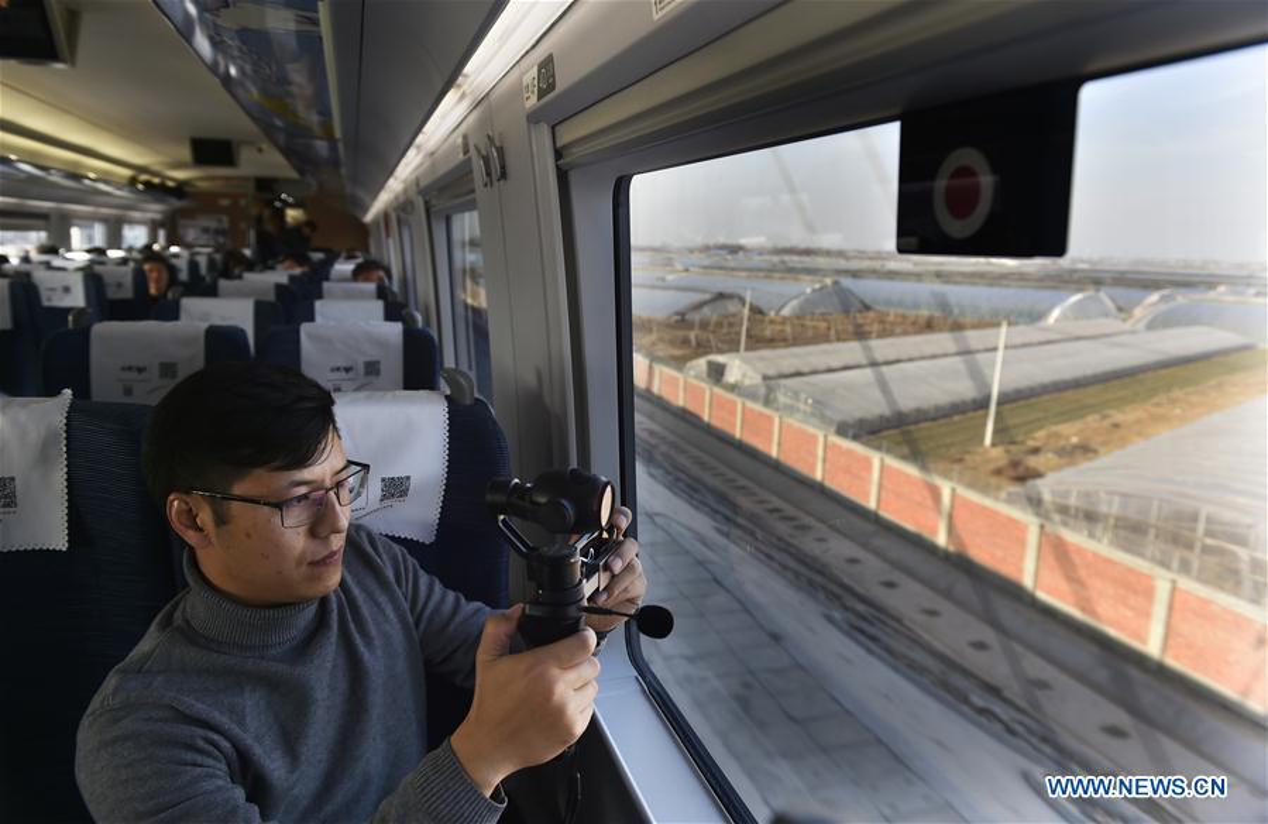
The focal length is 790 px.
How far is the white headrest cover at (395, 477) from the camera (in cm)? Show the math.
Edge pixels: (393, 391), (393, 537)
Real span across the line of sight ≈ 33.5 cm
Apparent span = 537 - 391 = 146 px
Distance = focal length * real span / apparent span = 790 * 33.5 / 146 = 181.3 cm
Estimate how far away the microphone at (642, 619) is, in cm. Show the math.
Edge pixels: (583, 606), (667, 637)
Real span across the line of sight ≈ 11.8 cm
Apparent span = sqrt((667 - 583)^2 + (637 - 606)^2) = 90 px
Distance = focal length * real span / apparent span = 790 * 11.8 / 90 = 103.6 cm
